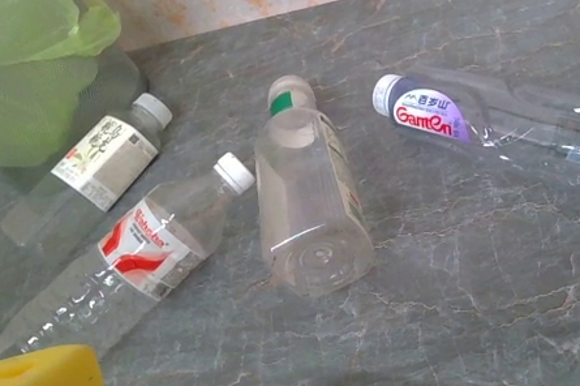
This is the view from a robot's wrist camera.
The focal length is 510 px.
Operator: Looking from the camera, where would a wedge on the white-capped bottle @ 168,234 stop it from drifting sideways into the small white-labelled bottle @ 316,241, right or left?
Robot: right
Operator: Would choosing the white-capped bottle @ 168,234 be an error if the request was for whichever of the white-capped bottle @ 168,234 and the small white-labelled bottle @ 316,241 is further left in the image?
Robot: no
